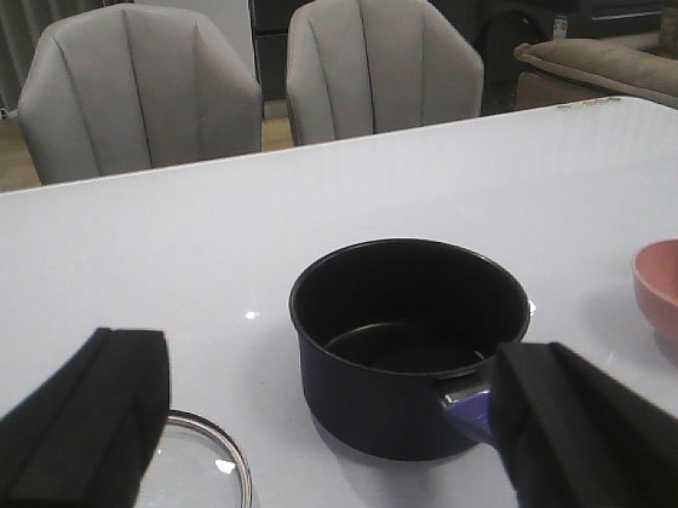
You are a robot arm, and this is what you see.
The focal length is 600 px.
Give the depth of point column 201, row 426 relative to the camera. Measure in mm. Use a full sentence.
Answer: Seen from the camera, point column 201, row 426 lies at a depth of 441 mm.
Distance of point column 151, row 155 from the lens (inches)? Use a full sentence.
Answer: Point column 151, row 155 appears at a camera distance of 50.6 in.
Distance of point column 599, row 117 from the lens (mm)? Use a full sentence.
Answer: Seen from the camera, point column 599, row 117 lies at a depth of 1007 mm.
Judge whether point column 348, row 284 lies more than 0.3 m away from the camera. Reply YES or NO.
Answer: YES
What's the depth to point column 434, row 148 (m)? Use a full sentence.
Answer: From where the picture was taken, point column 434, row 148 is about 0.918 m away.
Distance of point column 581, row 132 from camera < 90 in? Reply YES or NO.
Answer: YES
